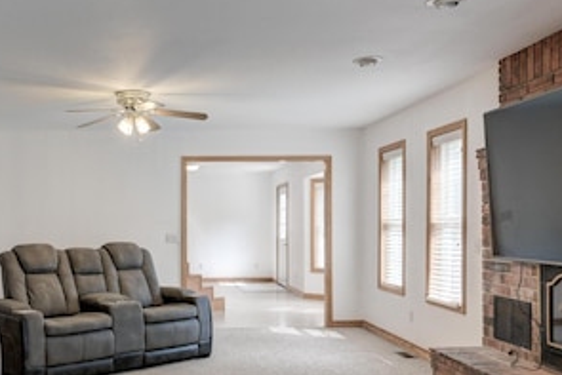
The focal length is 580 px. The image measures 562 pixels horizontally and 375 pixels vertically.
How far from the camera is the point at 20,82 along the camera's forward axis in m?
4.30

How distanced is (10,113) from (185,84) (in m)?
2.02

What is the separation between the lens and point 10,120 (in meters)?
5.76

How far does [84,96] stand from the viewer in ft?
15.6

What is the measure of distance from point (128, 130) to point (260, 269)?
7899 millimetres

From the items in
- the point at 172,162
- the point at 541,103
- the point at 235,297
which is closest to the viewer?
the point at 541,103

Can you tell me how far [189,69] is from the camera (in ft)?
13.8

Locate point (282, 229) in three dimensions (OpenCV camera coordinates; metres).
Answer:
(-0.03, 0.84, 11.52)

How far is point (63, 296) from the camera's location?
192 inches

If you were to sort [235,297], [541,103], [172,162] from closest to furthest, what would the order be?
1. [541,103]
2. [172,162]
3. [235,297]

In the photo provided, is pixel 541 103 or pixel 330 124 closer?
pixel 541 103

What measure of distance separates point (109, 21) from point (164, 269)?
12.9 feet

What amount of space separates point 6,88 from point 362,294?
15.1 feet

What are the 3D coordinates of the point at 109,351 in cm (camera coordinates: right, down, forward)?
(-140, 134, 447)

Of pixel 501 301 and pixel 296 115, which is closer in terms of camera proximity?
pixel 501 301

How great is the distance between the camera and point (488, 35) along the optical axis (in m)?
3.86

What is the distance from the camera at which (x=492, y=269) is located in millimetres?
4416

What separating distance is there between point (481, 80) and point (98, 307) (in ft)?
11.5

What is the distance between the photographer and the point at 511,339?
4.12 m

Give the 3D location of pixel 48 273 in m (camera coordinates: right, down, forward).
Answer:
(-2.11, 0.77, 4.92)

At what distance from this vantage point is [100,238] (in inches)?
257

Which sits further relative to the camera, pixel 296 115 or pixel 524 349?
pixel 296 115

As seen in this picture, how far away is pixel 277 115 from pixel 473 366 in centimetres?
322
